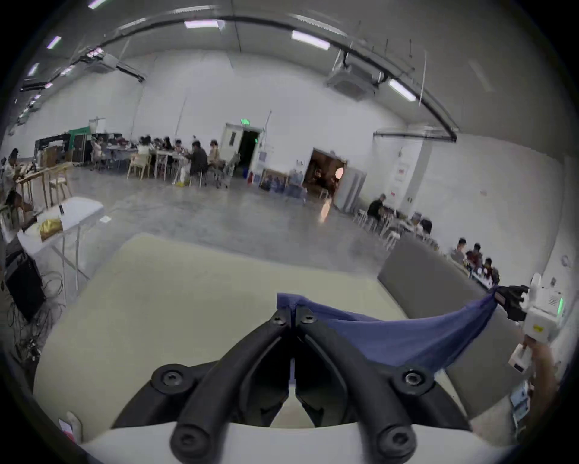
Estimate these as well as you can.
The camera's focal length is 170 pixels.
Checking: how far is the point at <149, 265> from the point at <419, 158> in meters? 8.85m
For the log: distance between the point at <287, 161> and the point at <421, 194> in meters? 6.14m
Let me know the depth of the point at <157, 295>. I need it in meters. 0.61m
